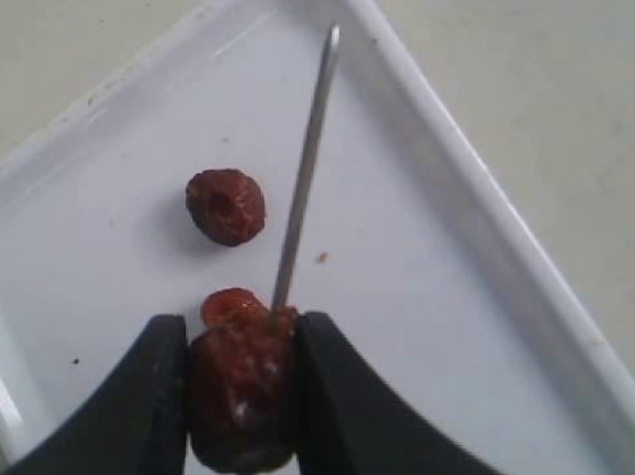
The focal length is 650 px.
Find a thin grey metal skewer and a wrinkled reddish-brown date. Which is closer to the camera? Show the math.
Thin grey metal skewer: at (331, 46), depth ~ 20.8 cm
Wrinkled reddish-brown date: at (240, 382), depth ~ 10.3 cm
Compare the depths: 10.3 < 20.8
Closer: wrinkled reddish-brown date
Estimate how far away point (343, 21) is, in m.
0.204
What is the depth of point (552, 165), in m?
0.191
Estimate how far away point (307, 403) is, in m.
0.101
